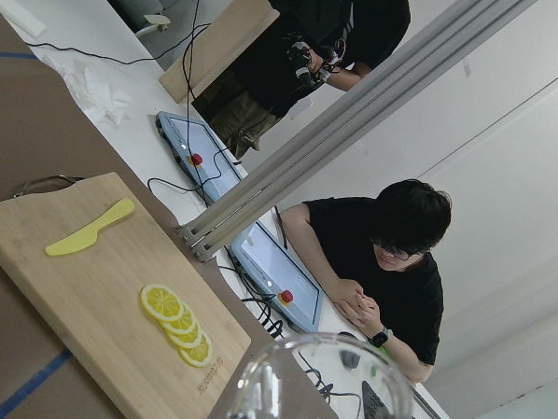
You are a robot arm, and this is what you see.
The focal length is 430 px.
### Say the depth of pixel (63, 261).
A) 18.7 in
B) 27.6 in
A

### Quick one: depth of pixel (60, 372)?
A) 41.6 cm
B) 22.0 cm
A

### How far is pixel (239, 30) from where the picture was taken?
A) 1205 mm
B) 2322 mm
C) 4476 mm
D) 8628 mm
A

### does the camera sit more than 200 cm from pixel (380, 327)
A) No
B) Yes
A

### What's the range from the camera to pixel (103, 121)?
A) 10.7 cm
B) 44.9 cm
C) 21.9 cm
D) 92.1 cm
D

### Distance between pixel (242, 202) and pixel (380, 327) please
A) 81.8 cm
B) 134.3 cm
A

